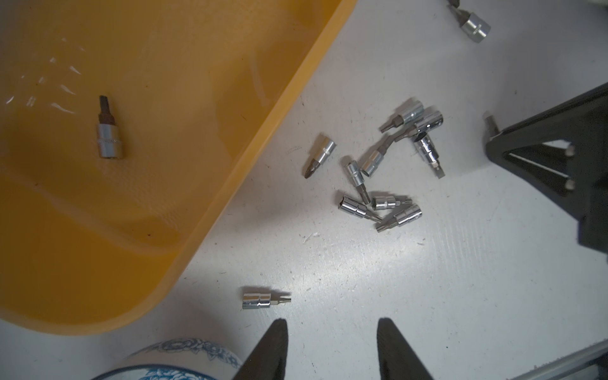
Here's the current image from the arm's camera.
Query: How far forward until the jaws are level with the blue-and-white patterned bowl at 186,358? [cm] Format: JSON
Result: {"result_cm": 1.3}
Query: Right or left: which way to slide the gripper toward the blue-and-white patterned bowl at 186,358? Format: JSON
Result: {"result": "left"}
